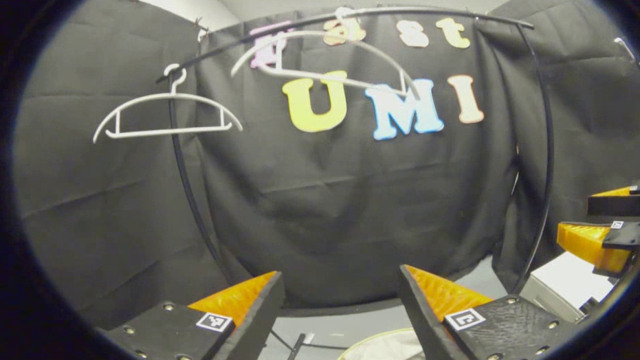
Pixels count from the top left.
does point (313, 139) exceed 20 inches in distance from the camera
Answer yes or no.
Answer: Yes.
Is there a curved black rail in this image? Answer yes or no.
Answer: Yes.
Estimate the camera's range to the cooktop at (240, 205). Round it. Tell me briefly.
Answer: No cooktop in view, so I can't say.
Distance of point (332, 237) from the lens? Round it. Tell me briefly.
Answer: Roughly 39 inches.
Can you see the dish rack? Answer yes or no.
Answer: No.
